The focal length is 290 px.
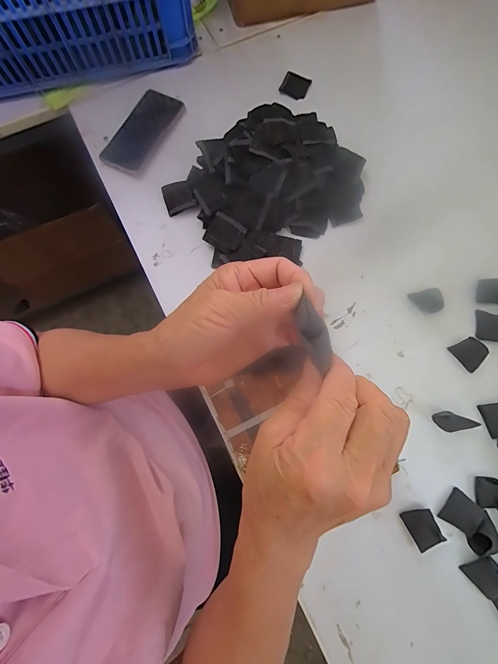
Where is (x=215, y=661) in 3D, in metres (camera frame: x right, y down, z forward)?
(-0.023, 0.223, 0.198)

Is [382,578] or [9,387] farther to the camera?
[382,578]

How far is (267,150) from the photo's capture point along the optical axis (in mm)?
434

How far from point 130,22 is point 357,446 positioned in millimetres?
702

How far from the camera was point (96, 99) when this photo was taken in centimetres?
52.5

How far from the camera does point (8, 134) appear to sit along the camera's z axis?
0.542 m

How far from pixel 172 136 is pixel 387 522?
0.662 metres

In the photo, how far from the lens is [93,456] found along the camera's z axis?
10.54 inches

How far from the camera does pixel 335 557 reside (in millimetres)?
360

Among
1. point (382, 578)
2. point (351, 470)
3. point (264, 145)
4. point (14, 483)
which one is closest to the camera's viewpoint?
point (351, 470)

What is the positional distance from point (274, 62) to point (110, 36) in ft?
0.934

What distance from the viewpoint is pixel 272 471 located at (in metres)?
0.146

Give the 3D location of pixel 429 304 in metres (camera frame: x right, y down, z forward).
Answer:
(0.263, -0.040, 0.426)

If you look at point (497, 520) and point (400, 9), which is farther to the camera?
point (400, 9)

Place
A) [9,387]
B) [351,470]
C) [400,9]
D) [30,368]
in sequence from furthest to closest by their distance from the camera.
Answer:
1. [400,9]
2. [30,368]
3. [9,387]
4. [351,470]

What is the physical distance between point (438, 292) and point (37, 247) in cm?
101.2

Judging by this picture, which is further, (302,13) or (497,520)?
(302,13)

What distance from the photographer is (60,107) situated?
53.9cm

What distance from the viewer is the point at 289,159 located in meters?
0.425

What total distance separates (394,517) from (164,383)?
34.4cm

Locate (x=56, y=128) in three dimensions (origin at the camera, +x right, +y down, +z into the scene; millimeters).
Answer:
(-377, -397, 572)

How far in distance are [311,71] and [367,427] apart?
66.1 centimetres

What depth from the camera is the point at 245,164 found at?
42.9 centimetres
